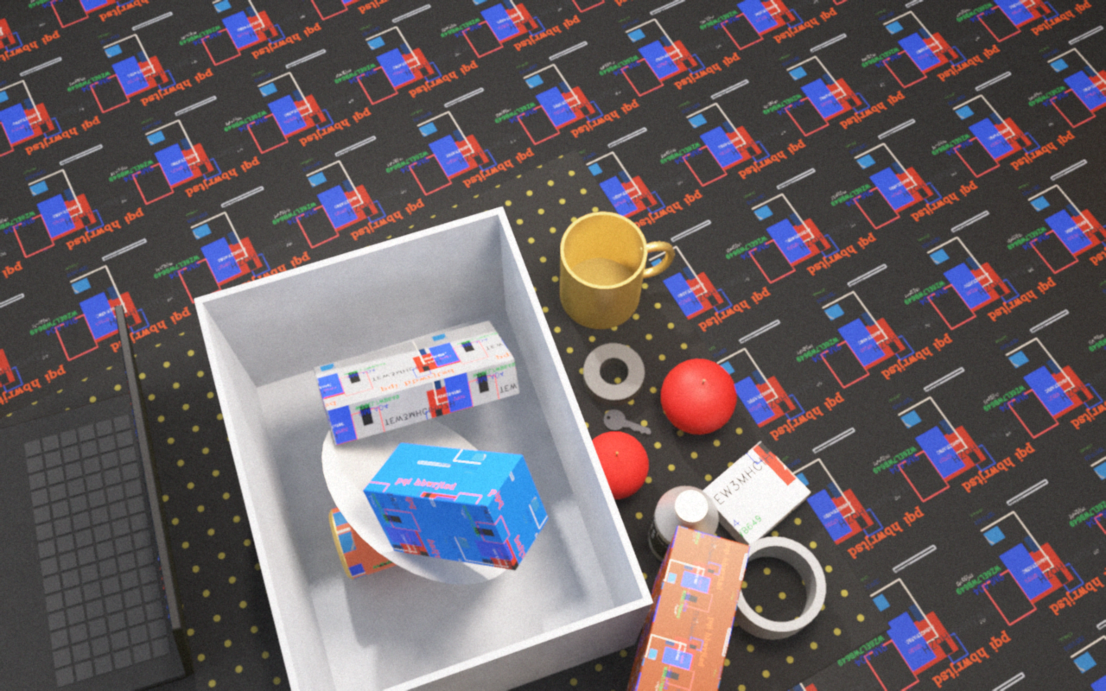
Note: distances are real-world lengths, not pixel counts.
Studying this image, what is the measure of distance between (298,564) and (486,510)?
1.035ft

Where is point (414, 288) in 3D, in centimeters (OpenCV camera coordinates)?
(-14.2, -5.9, 117.7)

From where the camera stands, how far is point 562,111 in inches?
98.28

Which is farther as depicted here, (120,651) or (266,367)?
(266,367)

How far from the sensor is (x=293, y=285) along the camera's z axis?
108.9 centimetres

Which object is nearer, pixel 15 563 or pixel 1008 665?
pixel 15 563

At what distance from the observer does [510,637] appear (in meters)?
1.154

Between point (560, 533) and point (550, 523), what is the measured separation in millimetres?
15

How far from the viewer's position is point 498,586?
3.852 ft

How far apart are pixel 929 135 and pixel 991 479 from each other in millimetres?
772

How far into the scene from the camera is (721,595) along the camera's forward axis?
0.950 m

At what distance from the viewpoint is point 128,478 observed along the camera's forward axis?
120.8 cm

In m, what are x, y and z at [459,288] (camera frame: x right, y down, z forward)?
(-0.099, -0.061, 1.211)

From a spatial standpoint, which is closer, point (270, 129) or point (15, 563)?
point (15, 563)

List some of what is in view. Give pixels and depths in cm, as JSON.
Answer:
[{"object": "box", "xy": [416, 381], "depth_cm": 107.1}]

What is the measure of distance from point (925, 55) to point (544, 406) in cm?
173.5

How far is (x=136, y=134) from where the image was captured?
246.8 centimetres

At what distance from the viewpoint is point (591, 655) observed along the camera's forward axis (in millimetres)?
1116
